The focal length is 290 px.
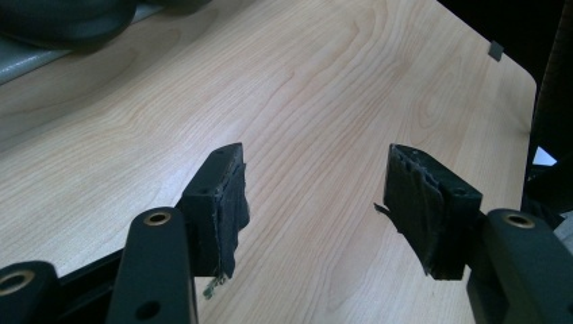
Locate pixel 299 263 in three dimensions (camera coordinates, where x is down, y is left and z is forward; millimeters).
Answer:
(66, -8, 189)

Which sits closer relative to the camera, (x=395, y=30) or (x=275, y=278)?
(x=275, y=278)

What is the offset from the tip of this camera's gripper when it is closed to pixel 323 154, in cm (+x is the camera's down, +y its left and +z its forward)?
(-0.8, -2.0, 12.6)

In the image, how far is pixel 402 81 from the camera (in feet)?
1.053

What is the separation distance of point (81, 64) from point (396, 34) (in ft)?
1.103

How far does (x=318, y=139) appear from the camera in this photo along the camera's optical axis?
24.2cm

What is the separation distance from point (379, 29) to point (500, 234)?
0.350m

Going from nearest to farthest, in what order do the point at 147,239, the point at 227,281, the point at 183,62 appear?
the point at 147,239, the point at 227,281, the point at 183,62

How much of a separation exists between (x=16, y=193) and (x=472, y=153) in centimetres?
37.1

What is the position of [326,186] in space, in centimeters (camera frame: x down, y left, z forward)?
(1.9, -3.0, 22.4)

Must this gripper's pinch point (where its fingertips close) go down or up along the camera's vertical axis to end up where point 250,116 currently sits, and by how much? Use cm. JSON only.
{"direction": "up", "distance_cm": 3.8}

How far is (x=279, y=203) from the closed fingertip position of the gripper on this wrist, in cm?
9.8

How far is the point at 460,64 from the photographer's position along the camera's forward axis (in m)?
0.386

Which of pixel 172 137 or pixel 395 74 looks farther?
pixel 395 74

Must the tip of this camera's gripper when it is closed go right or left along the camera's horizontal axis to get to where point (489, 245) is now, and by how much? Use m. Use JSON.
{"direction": "right", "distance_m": 0.035}

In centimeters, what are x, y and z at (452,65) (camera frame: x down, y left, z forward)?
(-12.5, -21.3, 37.6)

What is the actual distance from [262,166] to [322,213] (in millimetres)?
55

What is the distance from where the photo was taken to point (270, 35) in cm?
28.3

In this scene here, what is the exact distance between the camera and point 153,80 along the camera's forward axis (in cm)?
21.6

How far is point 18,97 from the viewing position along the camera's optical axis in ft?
0.582

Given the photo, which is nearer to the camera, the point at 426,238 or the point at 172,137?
the point at 426,238

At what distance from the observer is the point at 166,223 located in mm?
68

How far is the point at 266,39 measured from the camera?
278mm

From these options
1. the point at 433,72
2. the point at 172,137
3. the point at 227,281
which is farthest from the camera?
the point at 433,72

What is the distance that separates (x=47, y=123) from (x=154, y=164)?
6.6 centimetres

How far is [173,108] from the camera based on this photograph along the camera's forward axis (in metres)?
0.210

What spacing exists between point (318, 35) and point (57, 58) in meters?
0.228
